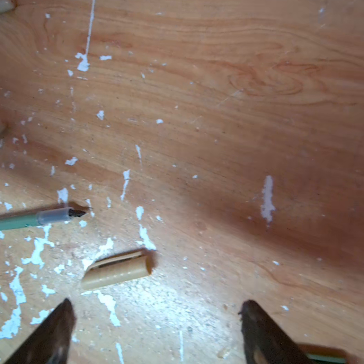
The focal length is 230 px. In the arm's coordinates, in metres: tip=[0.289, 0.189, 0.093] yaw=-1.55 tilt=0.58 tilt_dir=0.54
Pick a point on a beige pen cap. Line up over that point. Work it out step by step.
Beige pen cap: pixel (117, 270)
Spot straight below the gripper: (188, 257)
Gap right in the picture ≈ -0.052 m
Gap up in the picture ≈ -0.010 m
Picture right, in the arm's axes = (cos(yaw), sin(yaw)) = (cos(-1.55), sin(-1.55)) = (0.021, -1.000)
Picture up, in the arm's axes = (-sin(yaw), cos(yaw)) = (1.000, 0.021)
Move = gap right · picture right + gap up · picture up = -0.052 · (0.021, -1.000) + (-0.010) · (1.000, 0.021) = (-0.011, 0.052) m
New position = tip + move = (0.289, 0.189) + (-0.011, 0.052) = (0.278, 0.241) m
Length of the move = √((-0.011)² + 0.052²) = 0.053 m
Lined up before the move (within 0.02 m)? 0.053 ≥ 0.02, so no
